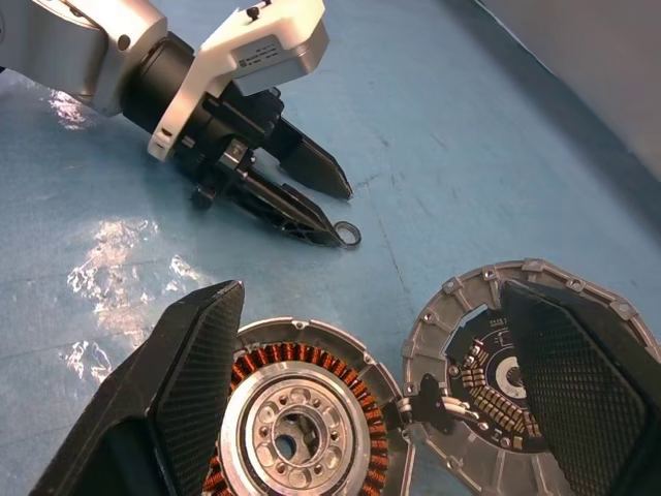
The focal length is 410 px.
depth reading for the surface at (223,41)	6.8 inches
depth reading for the surface at (590,423)	2.7 inches
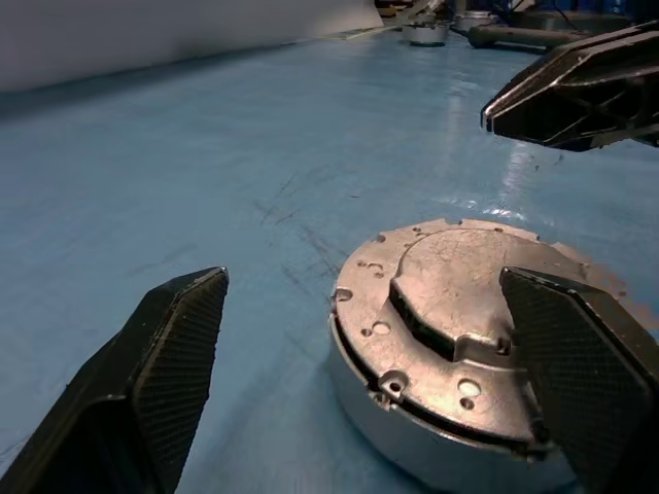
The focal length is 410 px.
depth reading for the surface at (289,135)	14.1 inches
depth reading for the surface at (440,224)	6.0 inches
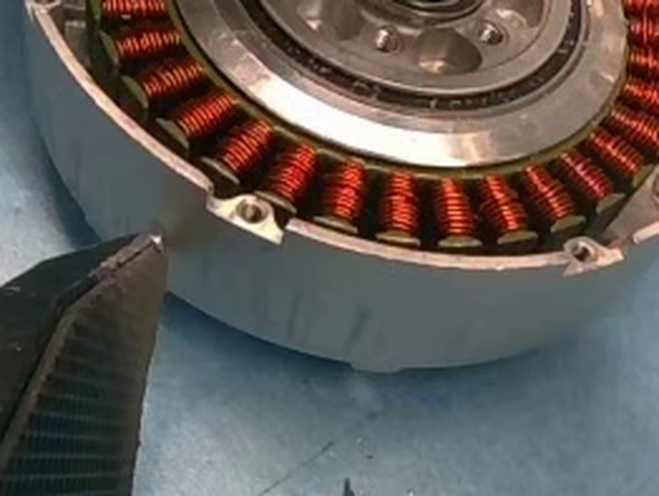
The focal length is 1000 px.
depth reading for the surface at (69,144)	4.4 inches
depth reading for the surface at (411,174)	4.3 inches
